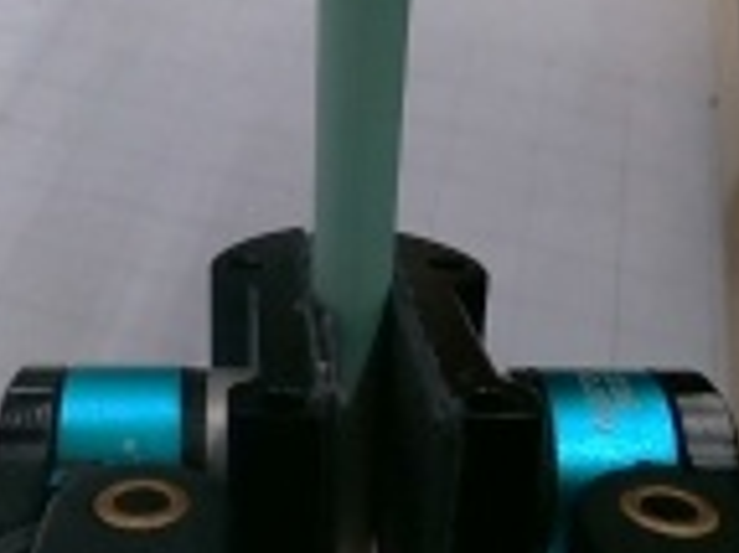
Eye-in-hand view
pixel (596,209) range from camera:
306mm.
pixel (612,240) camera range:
299mm.
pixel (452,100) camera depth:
328mm.
